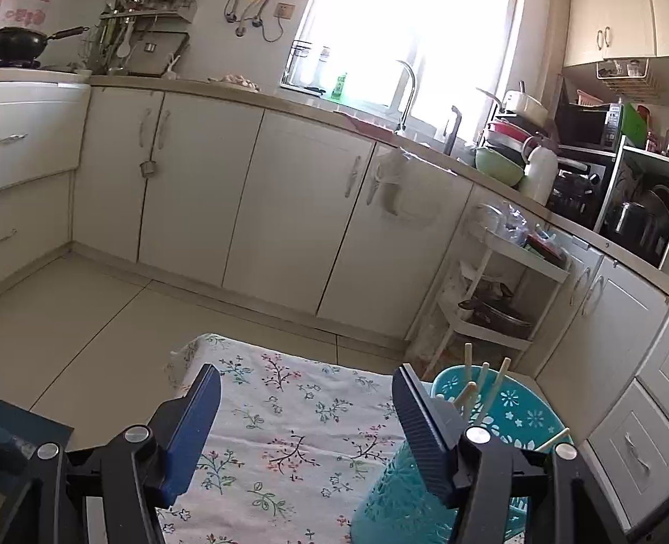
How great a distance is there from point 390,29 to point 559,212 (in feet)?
3.846

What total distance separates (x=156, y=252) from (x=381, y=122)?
1151 millimetres

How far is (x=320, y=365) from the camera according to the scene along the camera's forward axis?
1.336ft

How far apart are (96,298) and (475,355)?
4.510ft

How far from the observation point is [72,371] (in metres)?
0.640

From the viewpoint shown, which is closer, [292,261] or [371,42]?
[292,261]

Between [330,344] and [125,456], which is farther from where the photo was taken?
[330,344]

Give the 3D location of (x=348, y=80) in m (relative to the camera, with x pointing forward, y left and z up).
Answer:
(1.399, -0.086, 0.930)

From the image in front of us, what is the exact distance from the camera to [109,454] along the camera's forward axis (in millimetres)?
55

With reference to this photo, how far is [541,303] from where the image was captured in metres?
0.989

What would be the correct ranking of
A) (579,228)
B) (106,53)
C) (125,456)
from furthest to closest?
(106,53), (579,228), (125,456)

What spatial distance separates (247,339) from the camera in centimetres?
106.6

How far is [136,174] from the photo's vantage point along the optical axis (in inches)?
38.05

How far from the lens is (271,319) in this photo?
3.970ft

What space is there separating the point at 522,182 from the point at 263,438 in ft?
4.226

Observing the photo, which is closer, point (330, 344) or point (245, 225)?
point (245, 225)

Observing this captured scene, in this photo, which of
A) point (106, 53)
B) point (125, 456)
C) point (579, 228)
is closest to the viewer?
point (125, 456)

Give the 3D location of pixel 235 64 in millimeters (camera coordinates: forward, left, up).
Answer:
(1283, 448, 1002)

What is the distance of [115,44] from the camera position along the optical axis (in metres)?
1.018

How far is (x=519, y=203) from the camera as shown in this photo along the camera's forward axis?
1.051 m

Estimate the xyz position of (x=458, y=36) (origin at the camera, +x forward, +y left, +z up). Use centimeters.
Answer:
(130.8, -68.5, 124.6)

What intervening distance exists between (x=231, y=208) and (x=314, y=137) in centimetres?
36.1

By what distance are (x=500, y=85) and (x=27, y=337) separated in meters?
2.310
